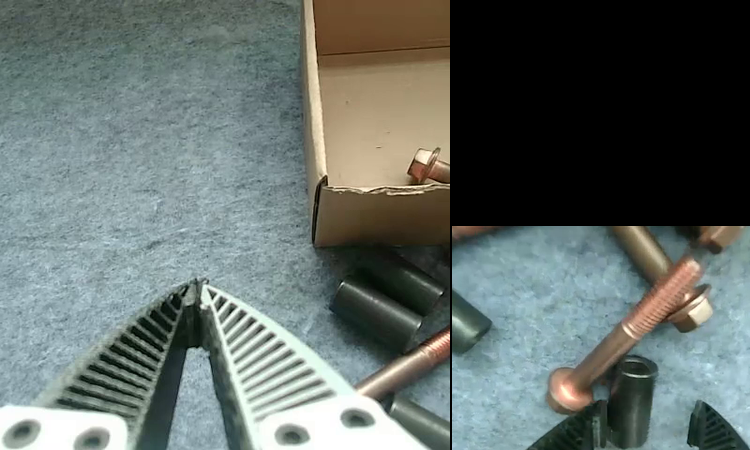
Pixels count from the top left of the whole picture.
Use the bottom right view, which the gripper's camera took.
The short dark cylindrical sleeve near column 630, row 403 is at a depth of 11 centimeters.
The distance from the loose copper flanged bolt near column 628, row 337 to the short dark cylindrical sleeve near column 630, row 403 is 3 centimeters.
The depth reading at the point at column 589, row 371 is 11 centimeters.
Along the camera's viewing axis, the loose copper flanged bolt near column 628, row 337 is 10 centimeters out.
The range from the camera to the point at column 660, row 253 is 10 centimeters.
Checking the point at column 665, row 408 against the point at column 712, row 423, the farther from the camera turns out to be the point at column 665, row 408.
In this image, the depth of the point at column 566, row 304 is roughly 11 centimeters.
